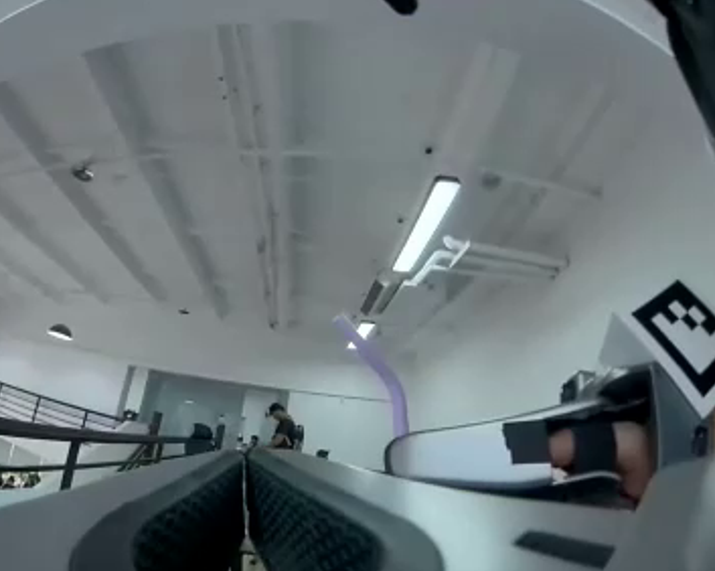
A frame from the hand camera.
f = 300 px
Operator: Would point (x=306, y=329) be more than 8.7 m from the camera in this shot?
Robot: no
Operator: What is the depth value of point (x=179, y=284)? [meters]
Robot: I'd estimate 4.85 m.
Operator: I'd like to know which is nearer the camera: point (x=497, y=235) or point (x=161, y=393).
Robot: That's point (x=497, y=235).
